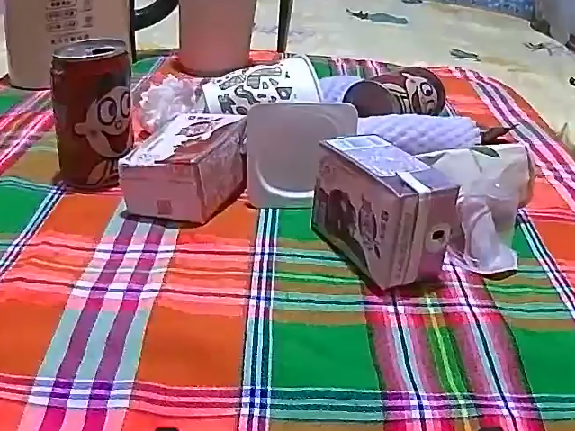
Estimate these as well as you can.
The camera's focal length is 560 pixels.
Can you tell how far the red can is from the camera (centimeters)? Say it as you would aloud. twenty-eight centimetres
Width of the cardboard box at <382, 208> please. (in centimeters) Say it as you would aloud. eight centimetres
Need depth of the cardboard box at <382, 208> from the camera. (in centimeters) Say it as you would aloud. twenty-four centimetres
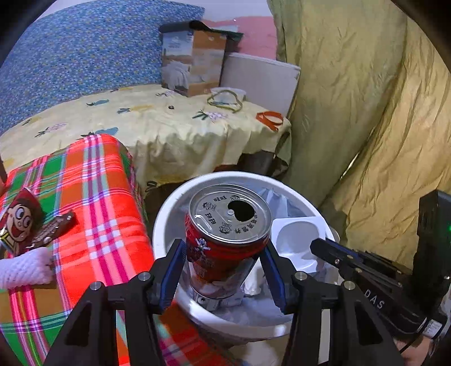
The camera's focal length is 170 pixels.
Can you tell how far the red-green plaid cloth is from the camera (centimeters)? Say it as you would aloud. twenty-one centimetres
Width of the red drink can at <227, 220> please. (in centimeters) Say it as you would aloud. four centimetres
Need depth of the cardboard box at <193, 73> from the camera. (in centimeters) Say it as you would aloud. ninety-two centimetres
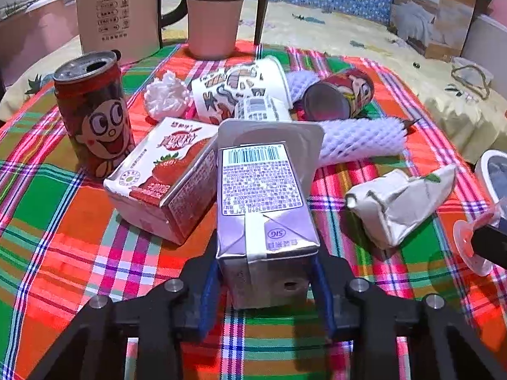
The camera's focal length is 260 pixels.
Can you tell how far the red can at <342, 94> is from the camera (centimeters)? Say it as you would aloud. twenty-two centimetres
Width of the purple drink carton at <267, 235> please. (in centimeters) Say it as you would aloud. four centimetres
Need depth of the strawberry carton at <164, 185> from the camera. (in centimeters) Say it as you would aloud. thirteen centimetres
